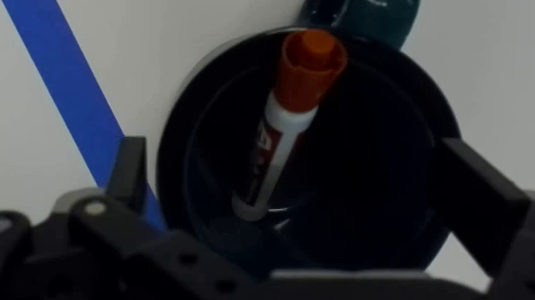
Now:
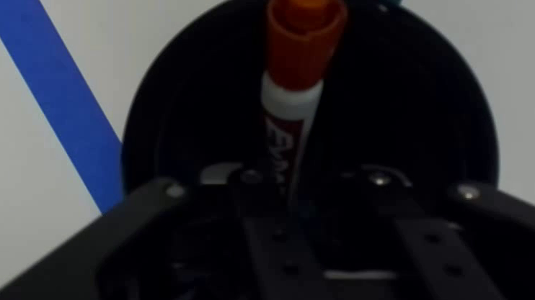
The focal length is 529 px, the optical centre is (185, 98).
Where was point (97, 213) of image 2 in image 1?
[99, 195]
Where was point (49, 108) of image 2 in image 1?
[59, 99]
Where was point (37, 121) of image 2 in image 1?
[48, 110]
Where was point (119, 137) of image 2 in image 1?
[121, 127]
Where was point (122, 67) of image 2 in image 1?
[129, 66]
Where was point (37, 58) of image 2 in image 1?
[50, 53]
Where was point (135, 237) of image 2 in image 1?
on the gripper
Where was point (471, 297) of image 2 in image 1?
on the gripper
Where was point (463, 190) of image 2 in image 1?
on the gripper
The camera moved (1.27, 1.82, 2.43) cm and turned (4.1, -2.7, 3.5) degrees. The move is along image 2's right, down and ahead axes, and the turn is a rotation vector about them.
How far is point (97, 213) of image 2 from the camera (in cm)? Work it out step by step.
Same point in image 1: (99, 195)
Lens distortion: small
Without the rotation = (99, 195) rotated by (-4.1, 2.7, -3.5) degrees = (131, 238)
Disparity in x = 131 − 97 = 34 px
Pixels from centre = 131 − 185 = -54 px
Depth = (focal length × move right − pixels from centre × move ahead) ÷ disparity = (529 × 1.27 − (-54) × 2.43) ÷ 34 = (671.83 − (-131.22)) ÷ 34 = 803.05 ÷ 34 = 23.6 cm
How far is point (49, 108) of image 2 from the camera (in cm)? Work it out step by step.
Same point in image 1: (59, 99)
Lens distortion: small
Without the rotation = (59, 99) rotated by (-4.1, 2.7, -3.5) degrees = (86, 144)
Disparity in x = 86 − 49 = 37 px
Pixels from centre = 86 − 185 = -99 px
Depth = (focal length × move right − pixels from centre × move ahead) ÷ disparity = (529 × 1.27 − (-99) × 2.43) ÷ 37 = (671.83 − (-240.57)) ÷ 37 = 912.4 ÷ 37 = 24.7 cm
